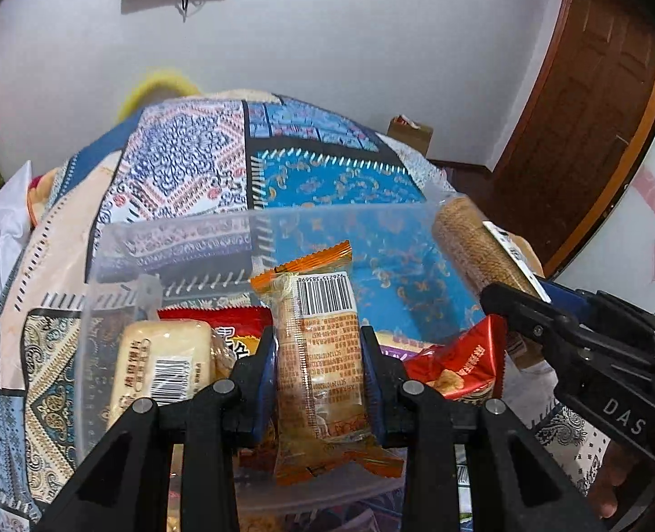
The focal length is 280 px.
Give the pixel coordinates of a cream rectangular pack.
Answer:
[162,366]

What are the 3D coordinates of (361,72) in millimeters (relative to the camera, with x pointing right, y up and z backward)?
(158, 871, -1032)

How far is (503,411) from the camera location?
6.2 centimetres

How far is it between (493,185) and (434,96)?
3.025 ft

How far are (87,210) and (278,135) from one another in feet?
0.810

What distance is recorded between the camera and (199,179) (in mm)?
263

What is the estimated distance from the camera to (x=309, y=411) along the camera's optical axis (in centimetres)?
9.2

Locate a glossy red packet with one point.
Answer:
[225, 328]

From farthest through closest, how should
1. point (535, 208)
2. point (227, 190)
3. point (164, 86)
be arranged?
point (535, 208) > point (164, 86) > point (227, 190)

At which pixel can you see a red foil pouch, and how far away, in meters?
[459, 361], 0.117 meters

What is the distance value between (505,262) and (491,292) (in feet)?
0.059

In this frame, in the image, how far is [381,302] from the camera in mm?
217

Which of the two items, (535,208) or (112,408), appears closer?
(112,408)

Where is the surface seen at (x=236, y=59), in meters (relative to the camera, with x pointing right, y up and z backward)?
(-0.351, 0.807, -0.825)

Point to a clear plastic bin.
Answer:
(175, 243)

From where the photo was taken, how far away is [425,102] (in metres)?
1.243

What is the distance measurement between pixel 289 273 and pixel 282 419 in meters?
0.061

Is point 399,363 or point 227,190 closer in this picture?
point 399,363

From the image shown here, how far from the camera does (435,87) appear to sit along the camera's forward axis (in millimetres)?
1179

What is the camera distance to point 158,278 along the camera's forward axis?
0.644 feet

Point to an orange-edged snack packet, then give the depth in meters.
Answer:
(318, 366), 0.097 meters

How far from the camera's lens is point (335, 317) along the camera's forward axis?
0.349 feet
